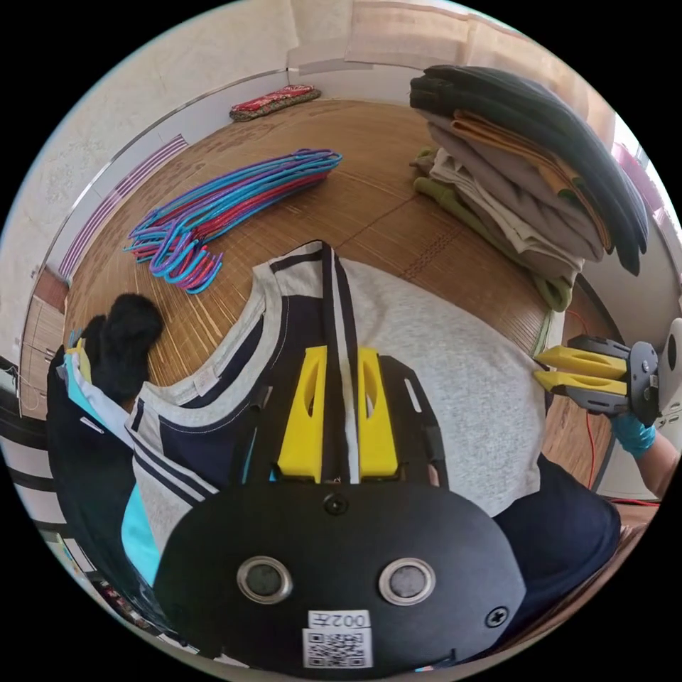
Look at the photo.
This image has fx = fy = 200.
The spot at column 344, row 305 has a depth from the camera of 22 centimeters.
The distance from the camera to the spot at column 256, row 356 is 21 centimeters.
Out of the spot at column 185, row 233 and the spot at column 488, row 332, closest to the camera is the spot at column 488, row 332.
Judging by eye, the spot at column 435, row 511 is 4 centimeters from the camera.
The depth of the spot at column 425, row 293 is 21 centimeters.
Along the camera's viewing axis, the spot at column 175, row 405 is 20 centimeters out.
